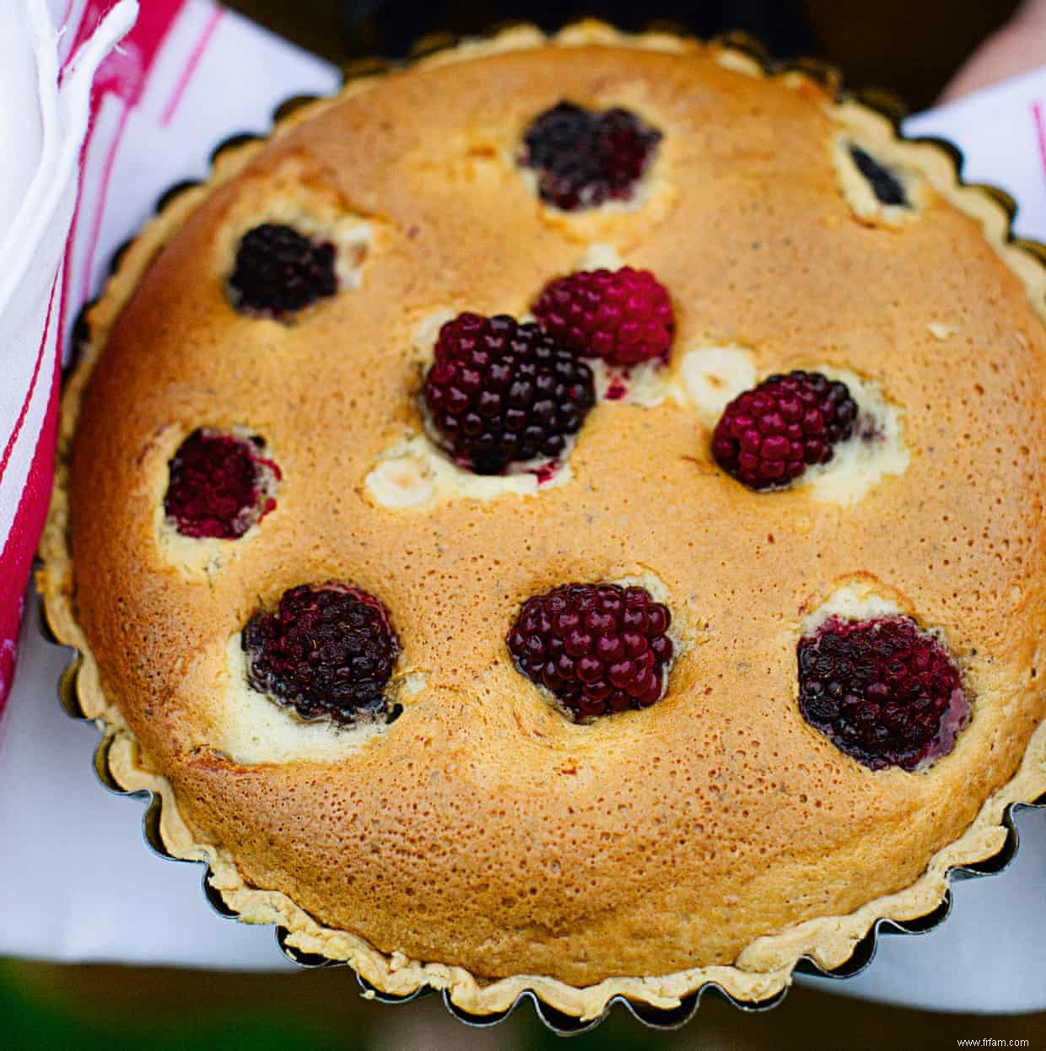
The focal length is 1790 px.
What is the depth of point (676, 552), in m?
0.311
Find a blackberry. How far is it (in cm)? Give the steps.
Location: (504, 393)
Endpoints: (429, 370), (587, 414)
Size in the image = √((587 - 429)² + (414 - 370)²) = 164 px
Physical size ≈ 2.8 cm
Distance from the camera = focal length × physical size / size in the image = 1790 × 2.8 / 164 = 30.6 cm
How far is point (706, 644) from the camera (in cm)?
30.7
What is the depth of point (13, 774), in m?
0.346
